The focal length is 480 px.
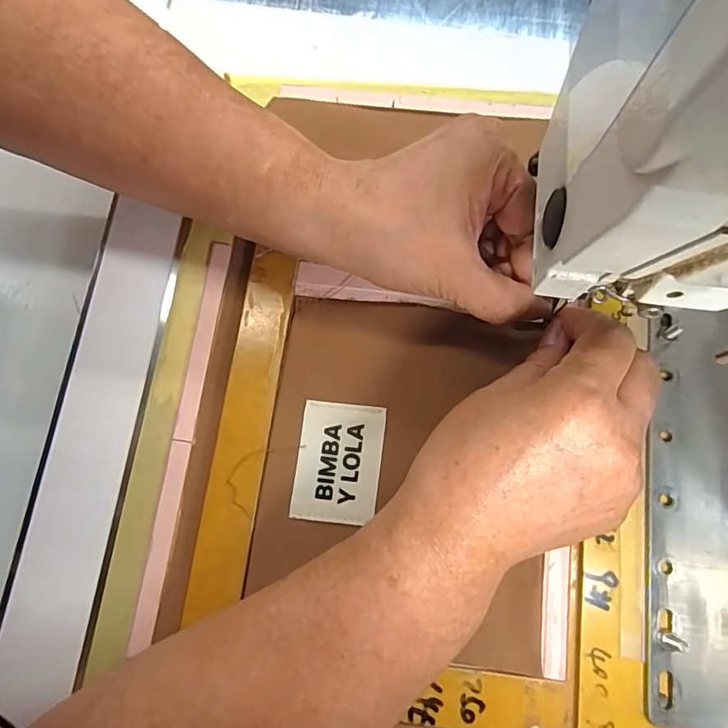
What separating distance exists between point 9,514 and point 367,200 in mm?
246

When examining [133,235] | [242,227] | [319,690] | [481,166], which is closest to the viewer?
[319,690]

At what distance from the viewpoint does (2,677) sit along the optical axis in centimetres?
22.2

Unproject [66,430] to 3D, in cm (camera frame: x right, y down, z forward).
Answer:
(-15.0, 3.4, 24.9)

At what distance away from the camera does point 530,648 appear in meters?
0.210

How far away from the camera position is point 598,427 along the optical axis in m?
0.169

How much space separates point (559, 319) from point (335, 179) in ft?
0.399

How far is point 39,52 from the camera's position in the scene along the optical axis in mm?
205

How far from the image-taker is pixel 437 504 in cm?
18.0

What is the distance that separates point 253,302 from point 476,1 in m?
0.246

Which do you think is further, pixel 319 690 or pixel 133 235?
pixel 133 235

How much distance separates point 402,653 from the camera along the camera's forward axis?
16.7 cm

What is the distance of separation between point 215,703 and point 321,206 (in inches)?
7.57

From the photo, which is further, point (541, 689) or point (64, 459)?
point (64, 459)

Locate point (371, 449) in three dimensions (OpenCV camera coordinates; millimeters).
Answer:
(4, 43, 242)

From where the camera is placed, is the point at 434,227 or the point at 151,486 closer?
the point at 434,227

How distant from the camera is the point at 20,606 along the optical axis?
9.18 inches

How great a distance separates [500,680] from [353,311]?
19.0cm

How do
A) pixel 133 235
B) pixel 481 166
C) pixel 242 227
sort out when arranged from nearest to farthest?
1. pixel 481 166
2. pixel 242 227
3. pixel 133 235

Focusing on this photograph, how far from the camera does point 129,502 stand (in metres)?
0.240

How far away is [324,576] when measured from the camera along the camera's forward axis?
18.0 cm

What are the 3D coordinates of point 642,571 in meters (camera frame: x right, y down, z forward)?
(0.126, 0.094, 0.210)

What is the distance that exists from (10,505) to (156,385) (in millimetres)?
103
